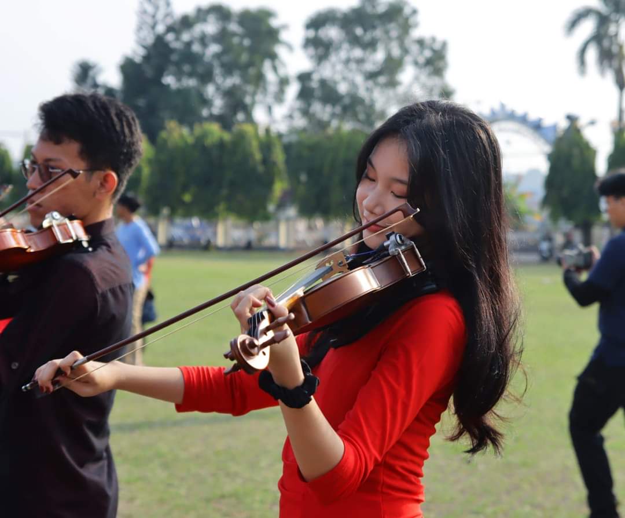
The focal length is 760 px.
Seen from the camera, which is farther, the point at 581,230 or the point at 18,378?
the point at 581,230

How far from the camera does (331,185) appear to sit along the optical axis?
146 ft

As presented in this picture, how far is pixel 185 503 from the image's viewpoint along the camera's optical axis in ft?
14.4

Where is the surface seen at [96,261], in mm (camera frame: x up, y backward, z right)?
(-8, -2322, -661)

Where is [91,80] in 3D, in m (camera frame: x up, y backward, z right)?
(15.87, -67.31, -19.68)

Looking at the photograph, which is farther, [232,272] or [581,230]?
[581,230]

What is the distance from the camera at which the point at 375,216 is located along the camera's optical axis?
6.00ft

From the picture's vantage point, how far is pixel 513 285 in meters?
1.95

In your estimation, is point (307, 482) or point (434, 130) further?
point (434, 130)

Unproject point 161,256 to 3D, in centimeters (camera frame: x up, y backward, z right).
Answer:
(10, -3772, -754)

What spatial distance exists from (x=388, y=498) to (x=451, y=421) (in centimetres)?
41

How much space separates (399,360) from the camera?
1635mm

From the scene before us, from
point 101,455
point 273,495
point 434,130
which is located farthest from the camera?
point 273,495

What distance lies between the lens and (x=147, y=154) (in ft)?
160

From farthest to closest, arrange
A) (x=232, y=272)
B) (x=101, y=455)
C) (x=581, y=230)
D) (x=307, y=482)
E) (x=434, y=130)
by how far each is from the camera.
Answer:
(x=581, y=230) > (x=232, y=272) > (x=101, y=455) > (x=434, y=130) > (x=307, y=482)

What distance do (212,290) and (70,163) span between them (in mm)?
14904

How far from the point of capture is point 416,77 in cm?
5212

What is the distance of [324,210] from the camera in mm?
44969

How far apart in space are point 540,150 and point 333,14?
18486 mm

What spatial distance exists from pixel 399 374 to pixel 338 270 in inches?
13.8

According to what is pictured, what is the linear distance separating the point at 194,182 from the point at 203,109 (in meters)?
13.2

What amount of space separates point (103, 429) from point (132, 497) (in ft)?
7.48

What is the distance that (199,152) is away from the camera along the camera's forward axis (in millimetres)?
47469
